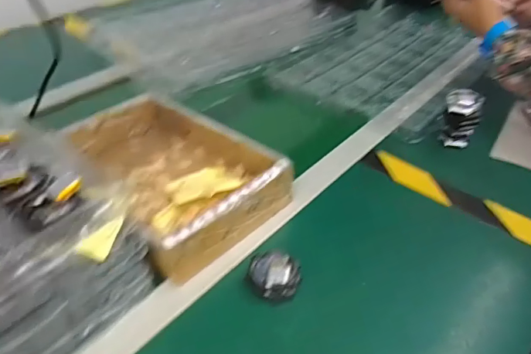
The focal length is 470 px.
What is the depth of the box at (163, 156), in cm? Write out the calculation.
Endpoints: (110, 108), (216, 258)
Real span ≈ 22.4 cm
Span in pixels = √((216 - 110)² + (258 - 108)²) = 184 px
Distance from the camera = focal length × real span / span in pixels = 470 × 22.4 / 184 = 57.2 cm
